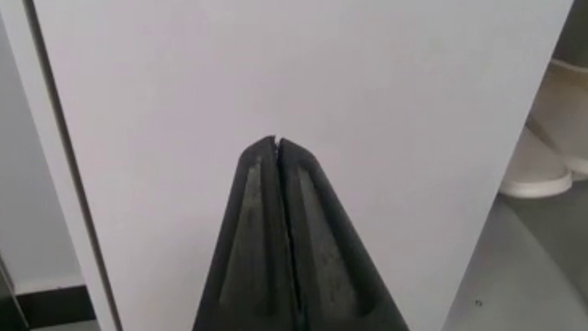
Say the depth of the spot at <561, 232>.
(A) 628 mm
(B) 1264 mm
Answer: A
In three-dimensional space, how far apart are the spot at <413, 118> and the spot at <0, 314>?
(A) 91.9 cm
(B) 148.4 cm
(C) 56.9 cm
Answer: C
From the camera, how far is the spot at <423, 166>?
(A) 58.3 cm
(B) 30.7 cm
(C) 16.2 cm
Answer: B
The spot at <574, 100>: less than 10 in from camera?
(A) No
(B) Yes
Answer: A
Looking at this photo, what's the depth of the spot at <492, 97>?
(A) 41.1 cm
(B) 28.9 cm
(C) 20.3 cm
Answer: B
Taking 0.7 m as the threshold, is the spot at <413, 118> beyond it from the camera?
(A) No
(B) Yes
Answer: A
